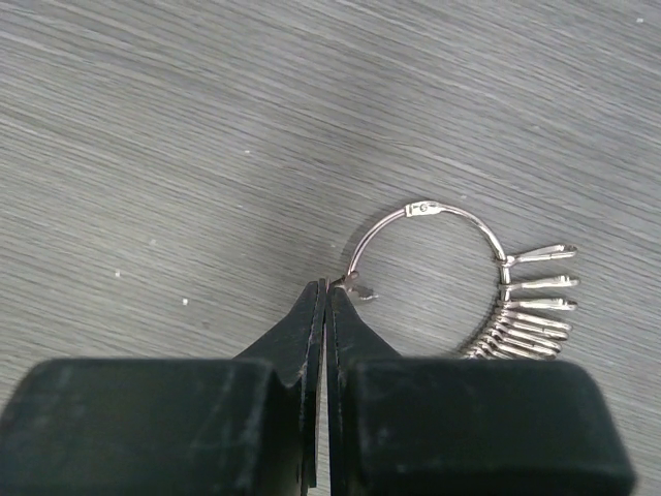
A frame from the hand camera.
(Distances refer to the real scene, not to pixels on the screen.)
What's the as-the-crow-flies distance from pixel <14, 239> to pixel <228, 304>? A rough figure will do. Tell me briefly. Pixel <14, 239> and pixel <228, 304> are 10 cm apart.
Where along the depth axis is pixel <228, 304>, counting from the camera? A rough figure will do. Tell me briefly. Pixel <228, 304> appears at a camera distance of 20 cm.
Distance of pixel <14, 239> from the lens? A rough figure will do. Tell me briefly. The range from the camera to pixel <14, 239> is 19 cm.
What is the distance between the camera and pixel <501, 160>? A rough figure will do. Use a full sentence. From the viewpoint of this photo, pixel <501, 160> is 20 cm away.
